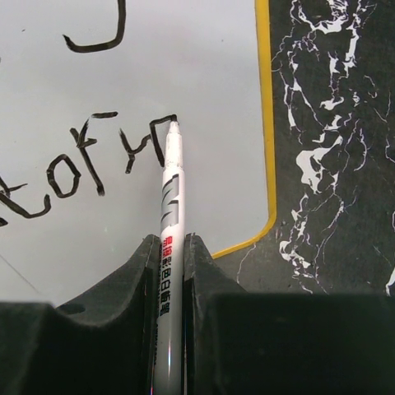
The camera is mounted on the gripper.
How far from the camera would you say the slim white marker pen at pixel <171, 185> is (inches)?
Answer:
It's roughly 6.1 in from the lens.
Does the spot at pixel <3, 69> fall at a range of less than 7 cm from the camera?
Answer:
no
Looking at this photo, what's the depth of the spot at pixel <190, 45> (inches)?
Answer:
Roughly 6.0 in from the viewpoint.
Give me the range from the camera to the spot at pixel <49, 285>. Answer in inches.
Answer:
Looks like 9.3 in.
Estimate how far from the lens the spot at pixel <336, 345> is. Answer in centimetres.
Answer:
Somewhere near 3.2 cm.
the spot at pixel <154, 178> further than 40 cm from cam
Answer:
no
